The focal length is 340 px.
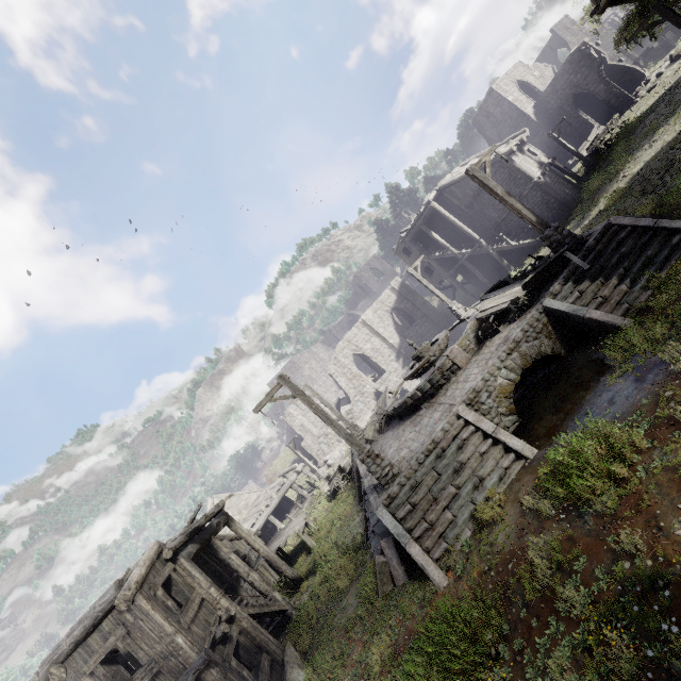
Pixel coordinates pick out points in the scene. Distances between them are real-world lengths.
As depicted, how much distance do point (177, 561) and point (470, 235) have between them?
92.8 ft

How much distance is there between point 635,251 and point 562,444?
6682mm

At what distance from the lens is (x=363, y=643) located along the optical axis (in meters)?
8.30

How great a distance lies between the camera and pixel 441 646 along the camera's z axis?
240 inches

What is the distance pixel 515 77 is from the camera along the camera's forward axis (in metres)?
34.9

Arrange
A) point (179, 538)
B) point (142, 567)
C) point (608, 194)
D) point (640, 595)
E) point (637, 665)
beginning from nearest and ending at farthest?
point (637, 665) < point (640, 595) < point (142, 567) < point (179, 538) < point (608, 194)

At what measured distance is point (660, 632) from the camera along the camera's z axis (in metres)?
3.92

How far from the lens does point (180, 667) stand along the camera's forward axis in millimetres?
8789

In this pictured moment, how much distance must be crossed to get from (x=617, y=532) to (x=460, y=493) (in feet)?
12.9

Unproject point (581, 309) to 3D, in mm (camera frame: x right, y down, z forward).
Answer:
(6945, -905, 9812)

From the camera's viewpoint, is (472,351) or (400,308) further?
(400,308)

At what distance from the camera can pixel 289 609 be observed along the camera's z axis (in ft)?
42.9

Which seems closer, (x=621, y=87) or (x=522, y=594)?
(x=522, y=594)

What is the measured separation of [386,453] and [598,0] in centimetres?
1836

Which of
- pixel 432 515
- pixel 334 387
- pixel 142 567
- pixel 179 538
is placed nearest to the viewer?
pixel 432 515

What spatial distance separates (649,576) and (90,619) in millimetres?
12211

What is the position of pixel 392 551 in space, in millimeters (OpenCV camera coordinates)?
(1406, 5752, 9273)

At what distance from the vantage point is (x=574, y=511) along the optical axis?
616 cm

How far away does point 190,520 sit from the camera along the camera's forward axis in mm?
12297

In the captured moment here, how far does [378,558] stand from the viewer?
373 inches

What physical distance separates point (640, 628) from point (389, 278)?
6186cm

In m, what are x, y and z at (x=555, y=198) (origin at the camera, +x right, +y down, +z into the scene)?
(15.64, -10.31, 24.72)
